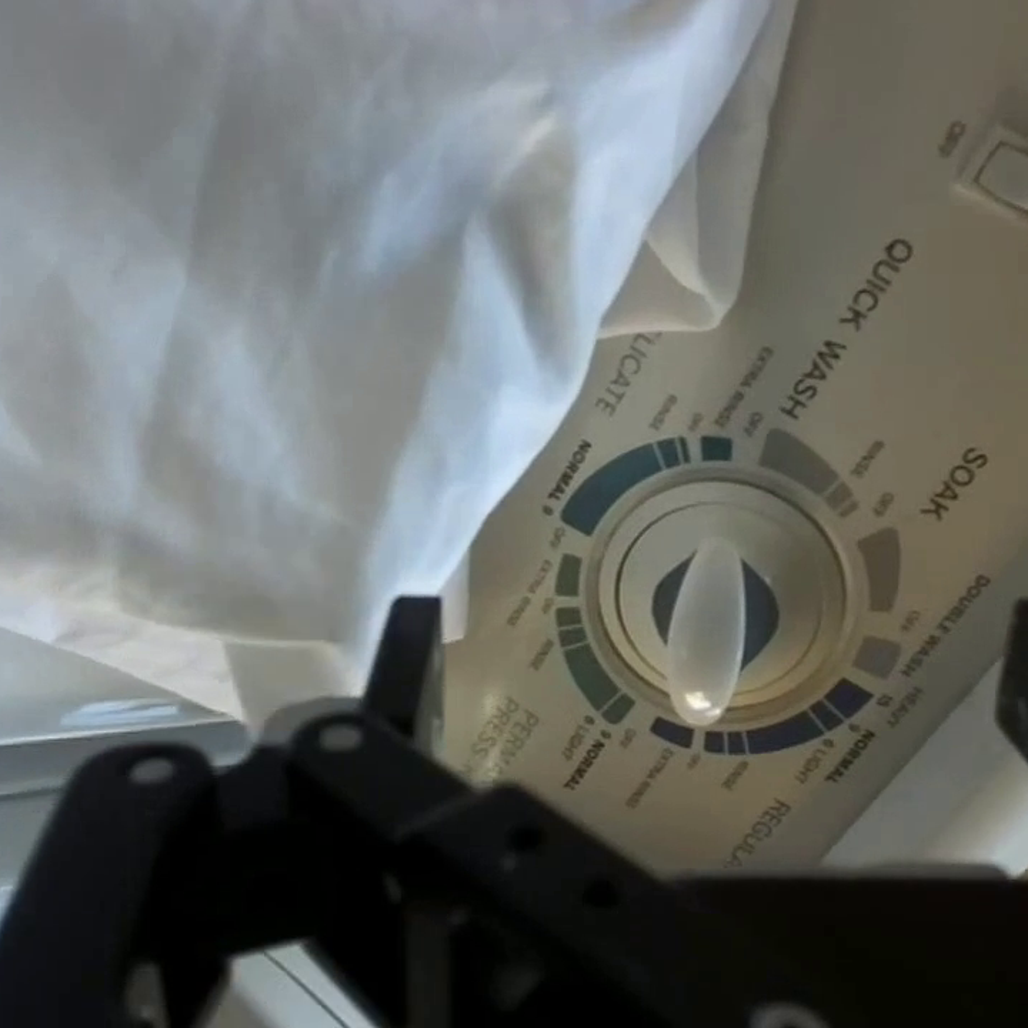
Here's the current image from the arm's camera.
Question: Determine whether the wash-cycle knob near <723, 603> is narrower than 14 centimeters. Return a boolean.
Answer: True

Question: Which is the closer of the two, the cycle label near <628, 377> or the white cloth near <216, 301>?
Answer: white cloth

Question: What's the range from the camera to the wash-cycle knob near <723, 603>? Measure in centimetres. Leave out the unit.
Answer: 24.9

